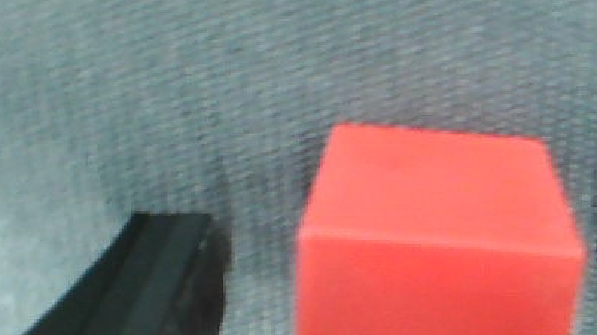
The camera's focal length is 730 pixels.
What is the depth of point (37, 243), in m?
0.133
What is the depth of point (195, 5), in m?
0.119
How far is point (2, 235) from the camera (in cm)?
13.3
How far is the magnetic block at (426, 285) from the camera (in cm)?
9.4
